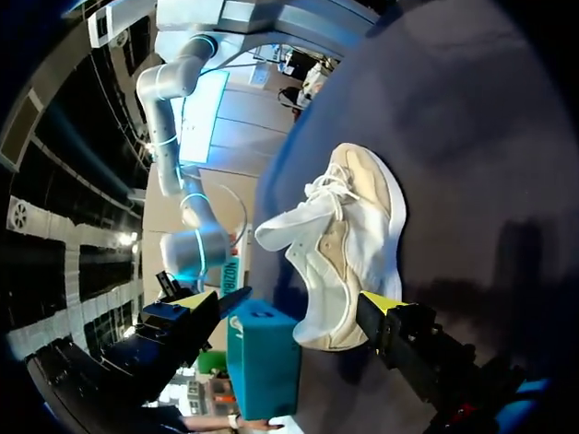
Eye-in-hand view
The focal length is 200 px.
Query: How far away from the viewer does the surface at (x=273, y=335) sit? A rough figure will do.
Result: approx. 37 cm
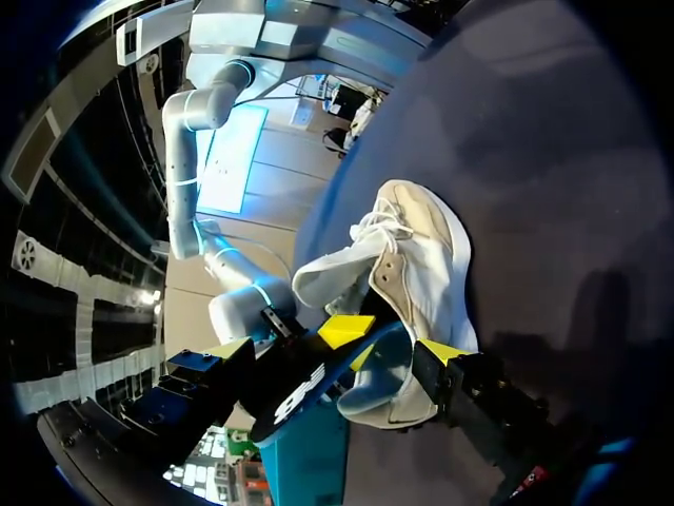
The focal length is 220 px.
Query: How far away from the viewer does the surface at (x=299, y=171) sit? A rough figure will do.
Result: approx. 253 cm
